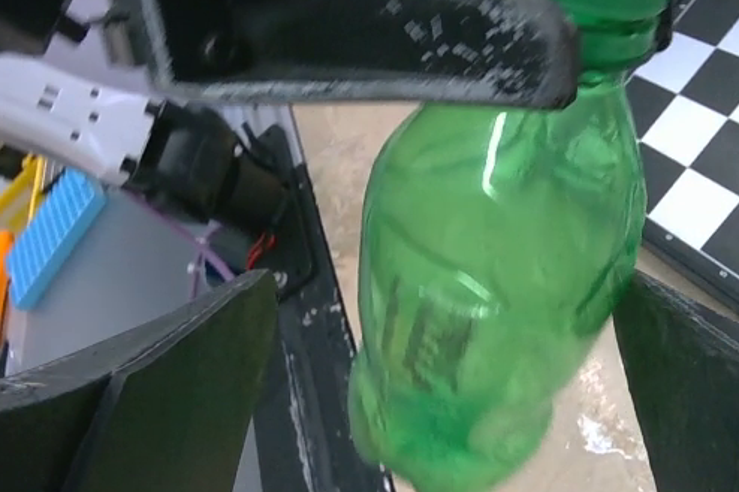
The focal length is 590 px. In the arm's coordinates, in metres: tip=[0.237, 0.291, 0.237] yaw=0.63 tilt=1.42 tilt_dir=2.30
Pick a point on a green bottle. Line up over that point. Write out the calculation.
Green bottle: at (504, 213)
Going straight down, the gripper lands at: (440, 281)
Gap right in the picture ≈ 0.038 m
Gap up in the picture ≈ -0.009 m (measured in the arm's xy plane; from this camera angle, the point appears above the landing spot)
Picture right, in the arm's axes = (cos(yaw), sin(yaw)) = (cos(0.63), sin(0.63)) = (0.808, 0.589)
Picture up, in the arm's axes = (-sin(yaw), cos(yaw)) = (-0.589, 0.808)
Move = gap right · picture right + gap up · picture up = 0.038 · (0.808, 0.589) + (-0.009) · (-0.589, 0.808) = (0.036, 0.015) m
Goal = tip + move = (0.237, 0.291) + (0.036, 0.015) = (0.273, 0.306) m
Length of the move = √(0.036² + 0.015²) = 0.039 m
Lined up before the move (within 0.02 m)? 0.039 ≥ 0.02, so no
